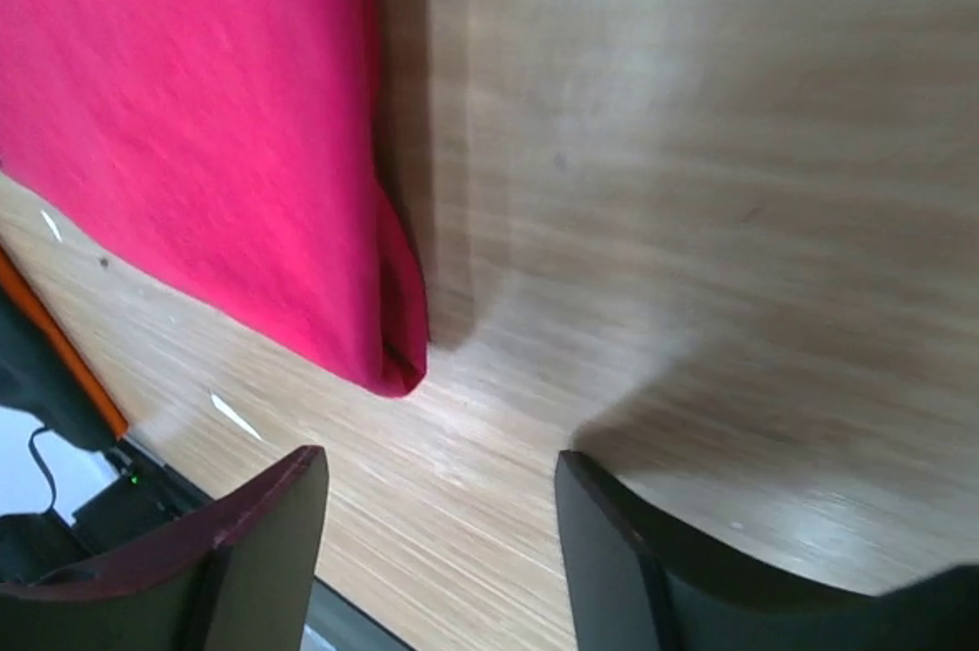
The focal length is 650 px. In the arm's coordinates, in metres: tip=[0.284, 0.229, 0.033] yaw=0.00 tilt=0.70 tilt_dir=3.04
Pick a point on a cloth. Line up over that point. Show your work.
Cloth: pixel (193, 120)
Spot straight below the gripper: (492, 408)
Gap right in the picture ≈ -0.067 m
Gap up in the picture ≈ 0.060 m
Picture right, in the arm's axes = (cos(yaw), sin(yaw)) = (cos(0.00), sin(0.00)) = (1.000, 0.000)
Picture up, in the arm's axes = (-sin(yaw), cos(yaw)) = (0.000, 1.000)
Move = gap right × picture right + gap up × picture up = -0.067 × (1.000, 0.000) + 0.060 × (0.000, 1.000) = (-0.067, 0.060) m
Goal = tip + move = (0.284, 0.229) + (-0.067, 0.060) = (0.217, 0.289) m
Length of the move = √((-0.067)² + 0.060²) = 0.090 m
Lined up already (within 0.02 m)? 0.090 ≥ 0.02, so no
